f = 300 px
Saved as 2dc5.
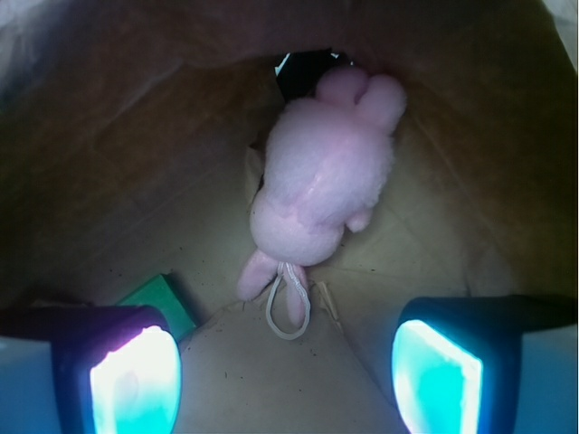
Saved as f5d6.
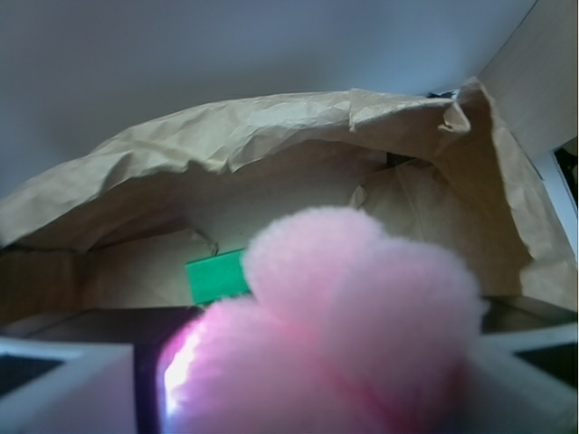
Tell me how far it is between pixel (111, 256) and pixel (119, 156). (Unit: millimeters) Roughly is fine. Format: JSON {"estimate_mm": 140}
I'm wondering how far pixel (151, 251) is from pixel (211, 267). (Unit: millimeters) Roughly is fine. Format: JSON {"estimate_mm": 53}
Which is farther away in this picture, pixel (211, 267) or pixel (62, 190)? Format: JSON {"estimate": "pixel (211, 267)"}
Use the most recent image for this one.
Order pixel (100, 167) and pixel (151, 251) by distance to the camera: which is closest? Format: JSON {"estimate": "pixel (100, 167)"}
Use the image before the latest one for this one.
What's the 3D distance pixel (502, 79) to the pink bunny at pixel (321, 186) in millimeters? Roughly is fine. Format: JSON {"estimate_mm": 57}
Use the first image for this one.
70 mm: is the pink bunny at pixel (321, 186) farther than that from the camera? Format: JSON {"estimate": true}
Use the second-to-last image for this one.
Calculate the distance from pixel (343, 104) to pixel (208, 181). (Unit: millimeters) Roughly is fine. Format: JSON {"estimate_mm": 80}
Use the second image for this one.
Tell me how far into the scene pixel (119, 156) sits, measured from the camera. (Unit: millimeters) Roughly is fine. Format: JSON {"estimate_mm": 103}
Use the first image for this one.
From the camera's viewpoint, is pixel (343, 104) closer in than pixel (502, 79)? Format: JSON {"estimate": false}
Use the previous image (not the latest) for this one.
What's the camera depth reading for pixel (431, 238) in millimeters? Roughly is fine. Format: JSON {"estimate_mm": 140}
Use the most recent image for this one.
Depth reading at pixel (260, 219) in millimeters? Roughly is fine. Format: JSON {"estimate_mm": 215}
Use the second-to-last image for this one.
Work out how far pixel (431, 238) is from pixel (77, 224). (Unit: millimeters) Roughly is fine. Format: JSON {"estimate_mm": 170}
